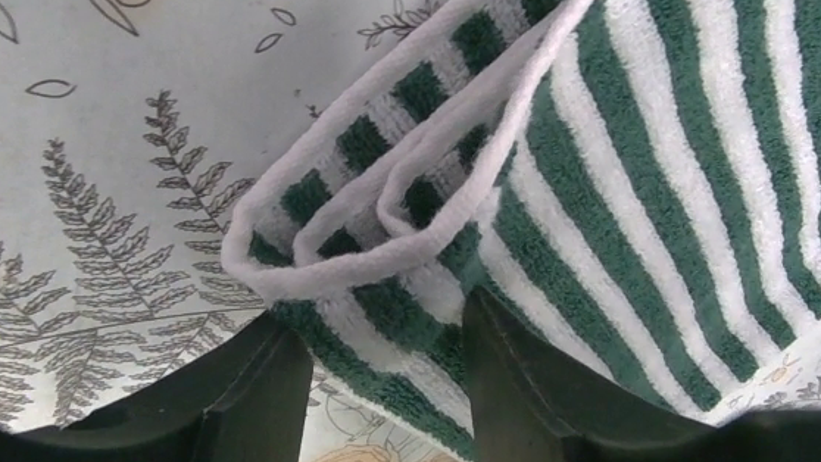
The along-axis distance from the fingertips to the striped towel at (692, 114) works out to 0.033 meters.
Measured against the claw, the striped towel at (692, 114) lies right.
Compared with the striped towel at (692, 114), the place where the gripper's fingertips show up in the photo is lower.
